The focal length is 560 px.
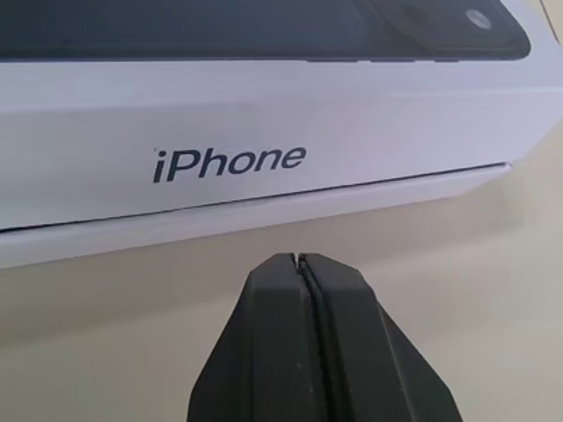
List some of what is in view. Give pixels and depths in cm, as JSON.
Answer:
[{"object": "shallow white box", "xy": [158, 234], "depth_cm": 12.4}]

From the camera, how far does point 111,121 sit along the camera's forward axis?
0.087m

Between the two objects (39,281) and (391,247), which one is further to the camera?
(391,247)

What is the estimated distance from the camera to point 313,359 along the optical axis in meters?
0.066

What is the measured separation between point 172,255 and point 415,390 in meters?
0.075

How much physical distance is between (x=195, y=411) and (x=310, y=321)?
0.73 inches

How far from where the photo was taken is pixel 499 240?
0.570 ft

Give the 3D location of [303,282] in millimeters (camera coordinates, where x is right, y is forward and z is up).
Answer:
(3, 81, -10)

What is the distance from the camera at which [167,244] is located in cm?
12.9

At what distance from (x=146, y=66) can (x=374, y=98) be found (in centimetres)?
4.5

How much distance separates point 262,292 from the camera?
0.245 feet

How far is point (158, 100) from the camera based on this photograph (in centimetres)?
8.8

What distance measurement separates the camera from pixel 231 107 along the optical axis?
0.314 ft

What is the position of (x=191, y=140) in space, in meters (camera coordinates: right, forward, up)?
(-0.016, 0.099, 0.012)

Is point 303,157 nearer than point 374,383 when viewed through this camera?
No

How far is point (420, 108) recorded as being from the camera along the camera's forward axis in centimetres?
12.0

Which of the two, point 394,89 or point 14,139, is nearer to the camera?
point 14,139
